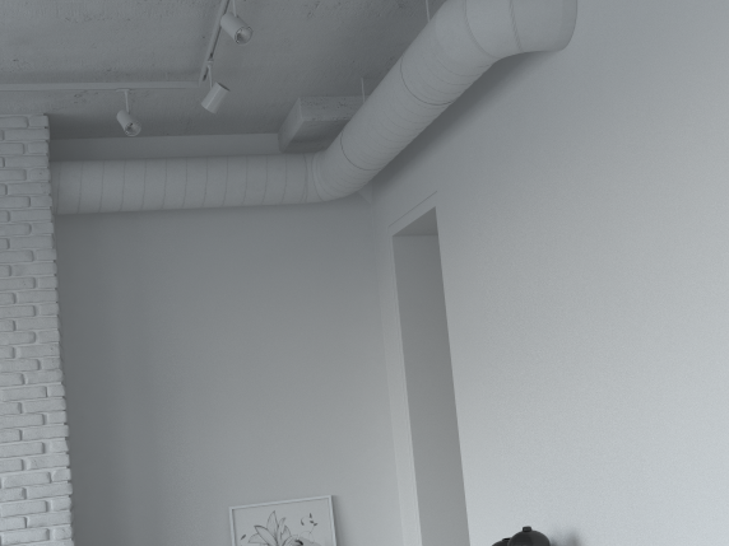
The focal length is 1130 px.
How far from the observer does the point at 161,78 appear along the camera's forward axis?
6.01 meters

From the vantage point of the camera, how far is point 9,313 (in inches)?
246

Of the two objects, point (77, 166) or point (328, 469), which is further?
point (328, 469)

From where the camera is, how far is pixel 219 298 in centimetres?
712

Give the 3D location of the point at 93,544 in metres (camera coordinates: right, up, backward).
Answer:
(-1.60, -1.61, -6.74)

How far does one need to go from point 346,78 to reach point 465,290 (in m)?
1.46

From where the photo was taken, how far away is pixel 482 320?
547 cm

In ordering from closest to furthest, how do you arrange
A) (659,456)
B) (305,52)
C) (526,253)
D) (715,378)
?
1. (715,378)
2. (659,456)
3. (526,253)
4. (305,52)

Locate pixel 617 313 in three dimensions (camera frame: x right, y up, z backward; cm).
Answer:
(92, -15, -406)

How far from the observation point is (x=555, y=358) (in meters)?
4.64

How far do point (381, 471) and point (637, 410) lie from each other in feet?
11.3

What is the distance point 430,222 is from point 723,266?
332cm

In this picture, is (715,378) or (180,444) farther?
(180,444)

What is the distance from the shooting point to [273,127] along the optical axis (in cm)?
722

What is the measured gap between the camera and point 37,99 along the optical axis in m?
6.20

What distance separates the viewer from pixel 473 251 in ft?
18.2

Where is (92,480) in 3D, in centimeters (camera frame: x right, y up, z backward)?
(-162, -124, -679)

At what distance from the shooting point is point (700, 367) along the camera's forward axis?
3521 mm

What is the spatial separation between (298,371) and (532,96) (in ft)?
9.93

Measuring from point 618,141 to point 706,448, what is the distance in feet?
3.71

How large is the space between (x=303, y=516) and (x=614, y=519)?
125 inches

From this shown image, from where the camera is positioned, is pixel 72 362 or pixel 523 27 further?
pixel 72 362

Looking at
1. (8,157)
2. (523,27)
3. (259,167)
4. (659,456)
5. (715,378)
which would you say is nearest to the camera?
(715,378)
